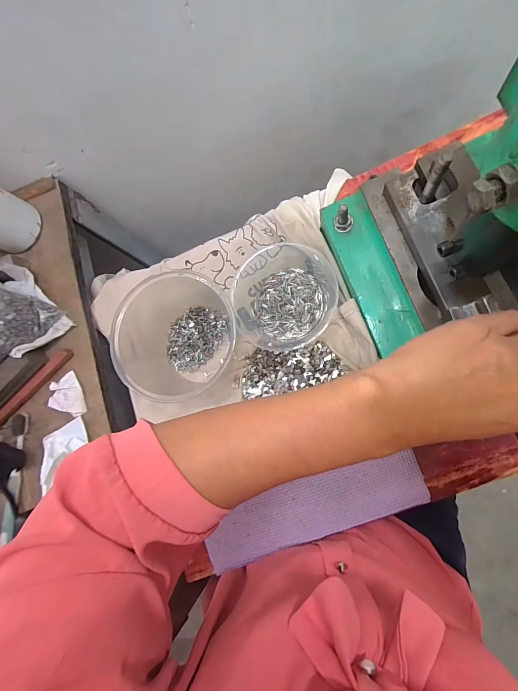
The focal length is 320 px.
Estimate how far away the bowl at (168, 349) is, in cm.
37.9
